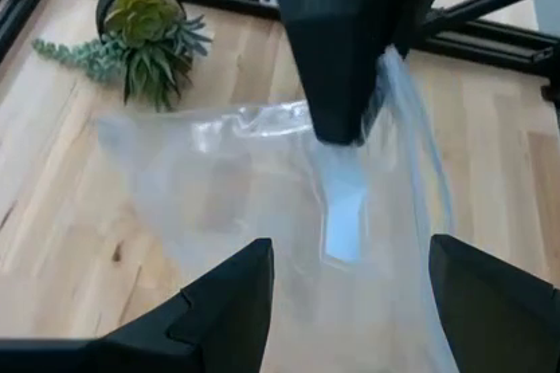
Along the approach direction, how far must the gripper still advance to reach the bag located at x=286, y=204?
approximately 35.0 cm
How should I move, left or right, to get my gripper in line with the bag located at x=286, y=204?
left
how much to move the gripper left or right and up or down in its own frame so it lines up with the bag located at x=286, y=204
left: 4.4 cm, down: 13.5 cm
